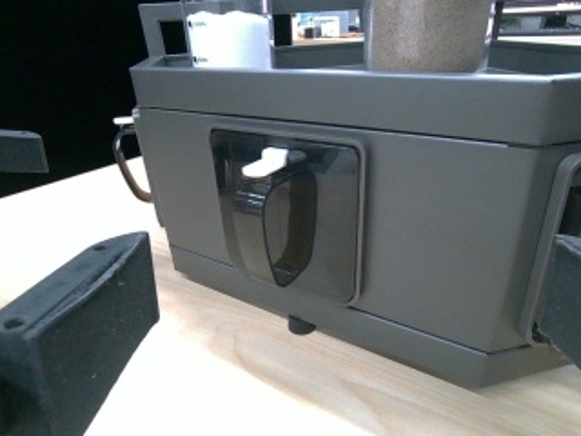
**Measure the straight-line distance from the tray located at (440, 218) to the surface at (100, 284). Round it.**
12 cm

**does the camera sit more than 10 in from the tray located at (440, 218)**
no

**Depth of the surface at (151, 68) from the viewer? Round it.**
22 cm

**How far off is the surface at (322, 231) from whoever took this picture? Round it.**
18 cm

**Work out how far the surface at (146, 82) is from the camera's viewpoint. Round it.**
23 cm

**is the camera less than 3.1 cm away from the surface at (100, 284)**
no

